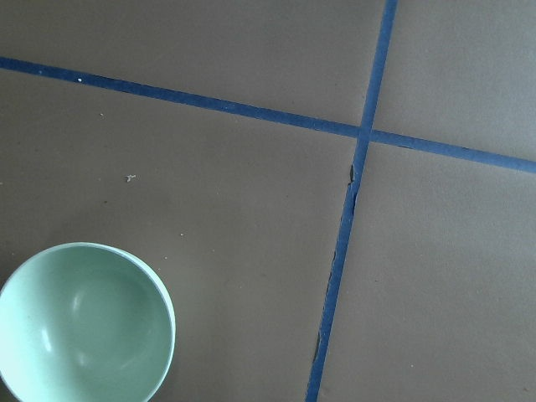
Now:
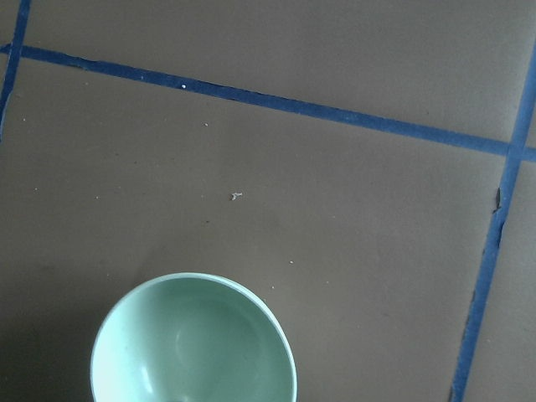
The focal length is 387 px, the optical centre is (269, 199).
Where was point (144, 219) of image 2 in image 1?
[46, 201]
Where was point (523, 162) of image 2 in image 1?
[370, 142]
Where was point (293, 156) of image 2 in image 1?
[180, 141]
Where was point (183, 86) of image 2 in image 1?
[79, 80]
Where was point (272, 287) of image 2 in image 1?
[166, 257]
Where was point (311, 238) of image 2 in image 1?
[198, 212]
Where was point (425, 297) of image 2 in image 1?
[295, 259]
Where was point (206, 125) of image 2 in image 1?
[101, 114]
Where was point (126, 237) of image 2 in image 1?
[30, 218]
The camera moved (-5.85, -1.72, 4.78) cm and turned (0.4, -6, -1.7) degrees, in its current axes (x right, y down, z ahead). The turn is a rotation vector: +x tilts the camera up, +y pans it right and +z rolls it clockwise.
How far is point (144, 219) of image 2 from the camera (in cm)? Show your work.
In image 1: (46, 201)
Lens distortion: small
Without the rotation = (46, 201) rotated by (-0.4, 6, 1.7) degrees = (97, 198)
Parallax in x = 97 - 144 = -47 px
Pixels from centre = 97 - 269 = -172 px
Depth = (focal length × move right - pixels from centre × move ahead) / parallax = (387 × (-5.85) - (-172) × 4.78) / (-47) = (-2263.95 - (-822.16)) / (-47) = -1441.79 / (-47) = 30.7 cm
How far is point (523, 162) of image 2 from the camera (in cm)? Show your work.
In image 1: (370, 142)
Lens distortion: small
Without the rotation = (370, 142) rotated by (-0.4, 6, 1.7) degrees = (416, 147)
Parallax in x = 416 - 523 = -107 px
Pixels from centre = 416 - 269 = 147 px
Depth = (focal length × move right - pixels from centre × move ahead) / parallax = (387 × (-5.85) - 147 × 4.78) / (-107) = (-2263.95 - 702.66) / (-107) = -2966.61 / (-107) = 27.7 cm
